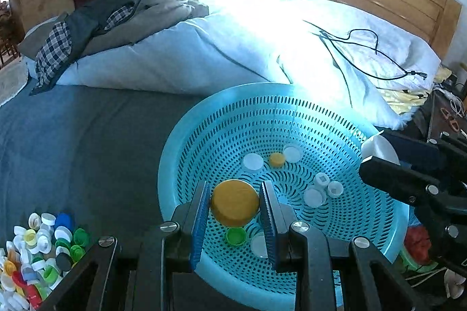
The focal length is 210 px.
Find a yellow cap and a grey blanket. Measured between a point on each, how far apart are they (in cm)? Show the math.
Yellow cap: at (234, 200), depth ≈ 11.4 cm
Grey blanket: at (81, 151), depth ≈ 35.2 cm
Gap across the image ≈ 31.5 cm
Depth gap = 35.2 - 11.4 = 23.8 cm
Total distance = √(gap across the image² + depth gap²) = √(31.5² + 23.8²) = 39.5 cm
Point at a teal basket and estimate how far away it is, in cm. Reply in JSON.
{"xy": [253, 118], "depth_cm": 38.0}
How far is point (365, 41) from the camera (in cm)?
60.9
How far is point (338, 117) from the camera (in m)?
0.350
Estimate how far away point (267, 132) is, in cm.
40.2
